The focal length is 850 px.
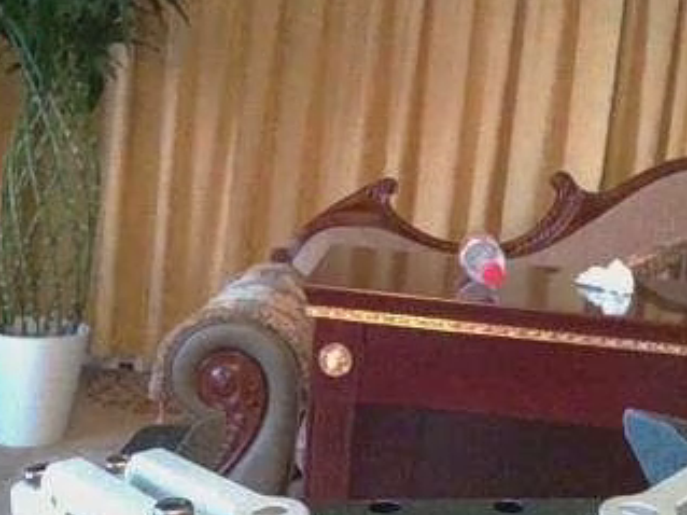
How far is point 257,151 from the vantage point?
326.2cm

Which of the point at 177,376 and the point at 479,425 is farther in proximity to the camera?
the point at 177,376

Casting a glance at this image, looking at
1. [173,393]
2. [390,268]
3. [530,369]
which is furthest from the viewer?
[173,393]

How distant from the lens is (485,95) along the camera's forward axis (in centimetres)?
318.9

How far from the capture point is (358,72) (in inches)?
126.00

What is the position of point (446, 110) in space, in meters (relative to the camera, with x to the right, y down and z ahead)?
(0.396, -0.558, 3.204)

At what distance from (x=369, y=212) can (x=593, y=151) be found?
1006mm

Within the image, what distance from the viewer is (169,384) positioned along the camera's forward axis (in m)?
1.859

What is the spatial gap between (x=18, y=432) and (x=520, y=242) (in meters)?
1.648

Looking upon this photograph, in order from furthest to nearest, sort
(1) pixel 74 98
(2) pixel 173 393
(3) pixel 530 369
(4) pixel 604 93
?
(4) pixel 604 93 > (1) pixel 74 98 > (2) pixel 173 393 > (3) pixel 530 369

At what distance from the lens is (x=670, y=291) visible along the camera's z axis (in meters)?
1.383

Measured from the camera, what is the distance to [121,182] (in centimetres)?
329.0

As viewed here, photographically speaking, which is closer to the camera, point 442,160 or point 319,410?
point 319,410

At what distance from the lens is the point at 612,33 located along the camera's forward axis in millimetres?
3111

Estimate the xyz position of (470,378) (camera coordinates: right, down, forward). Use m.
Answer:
(0.172, 0.162, 1.146)

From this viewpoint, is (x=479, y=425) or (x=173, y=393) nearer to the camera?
(x=479, y=425)

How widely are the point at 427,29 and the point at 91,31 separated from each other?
1252mm

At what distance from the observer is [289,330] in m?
1.893

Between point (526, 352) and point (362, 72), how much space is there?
223.4cm

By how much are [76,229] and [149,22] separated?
0.906 metres

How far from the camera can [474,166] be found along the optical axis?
3229 millimetres

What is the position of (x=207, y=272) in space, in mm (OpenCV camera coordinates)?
(-522, 56, 3334)

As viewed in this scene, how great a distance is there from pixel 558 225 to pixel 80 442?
5.381 ft
